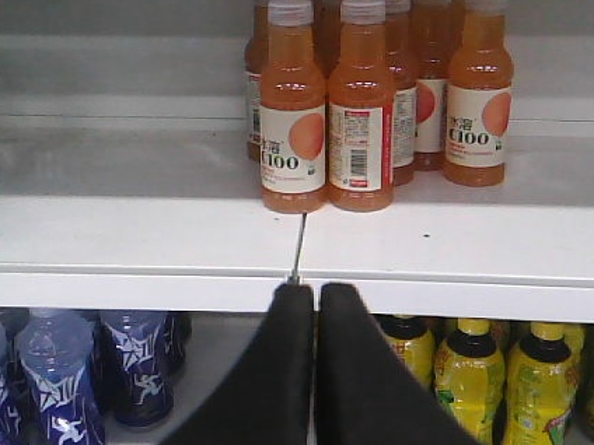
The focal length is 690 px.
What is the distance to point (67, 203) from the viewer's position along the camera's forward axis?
695mm

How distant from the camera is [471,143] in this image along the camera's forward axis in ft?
2.279

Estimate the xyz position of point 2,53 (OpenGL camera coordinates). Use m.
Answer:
(-0.369, 0.212, -0.869)

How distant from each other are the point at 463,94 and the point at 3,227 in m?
0.455

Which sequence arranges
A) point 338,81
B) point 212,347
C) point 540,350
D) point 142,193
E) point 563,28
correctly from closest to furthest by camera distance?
point 338,81
point 540,350
point 142,193
point 563,28
point 212,347

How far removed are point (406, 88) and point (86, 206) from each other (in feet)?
1.098

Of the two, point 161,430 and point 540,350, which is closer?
point 540,350

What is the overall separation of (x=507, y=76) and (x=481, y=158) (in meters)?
0.087

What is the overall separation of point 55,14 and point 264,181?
379mm

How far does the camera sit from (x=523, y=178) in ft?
2.395

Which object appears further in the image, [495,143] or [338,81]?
[495,143]

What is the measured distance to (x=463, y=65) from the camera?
67.6cm

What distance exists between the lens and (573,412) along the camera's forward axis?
2.654ft

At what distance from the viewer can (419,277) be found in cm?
56.3

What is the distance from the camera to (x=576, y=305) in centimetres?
55.2

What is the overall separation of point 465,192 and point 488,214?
0.051 m

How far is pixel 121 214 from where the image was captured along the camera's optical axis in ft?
2.205

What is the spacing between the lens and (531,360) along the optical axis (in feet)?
2.193

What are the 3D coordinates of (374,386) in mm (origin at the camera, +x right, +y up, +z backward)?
(9, -20, -86)

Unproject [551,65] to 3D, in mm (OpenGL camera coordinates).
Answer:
(305, 189, -816)

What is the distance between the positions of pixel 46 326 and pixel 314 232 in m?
0.288

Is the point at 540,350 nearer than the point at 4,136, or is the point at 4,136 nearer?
the point at 540,350

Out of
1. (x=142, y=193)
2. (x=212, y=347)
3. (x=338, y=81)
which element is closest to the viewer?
(x=338, y=81)
